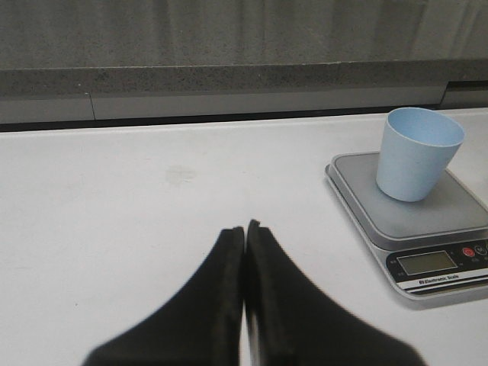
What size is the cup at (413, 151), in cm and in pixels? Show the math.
Physical span ~ 10.1 cm
Opposite edges: (391, 196), (433, 111)
Apparent span = sqrt((433 - 391)**2 + (196 - 111)**2) = 95 px
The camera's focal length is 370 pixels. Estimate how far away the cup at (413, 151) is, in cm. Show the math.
Depth = focal length * physical span / apparent span = 370 * 10.1 / 95 = 39.3 cm
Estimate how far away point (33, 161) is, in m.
0.500
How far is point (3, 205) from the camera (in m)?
0.432
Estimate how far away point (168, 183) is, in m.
0.477
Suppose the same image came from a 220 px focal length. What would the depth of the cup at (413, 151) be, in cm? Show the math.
Depth = focal length * physical span / apparent span = 220 * 10.1 / 95 = 23.4 cm
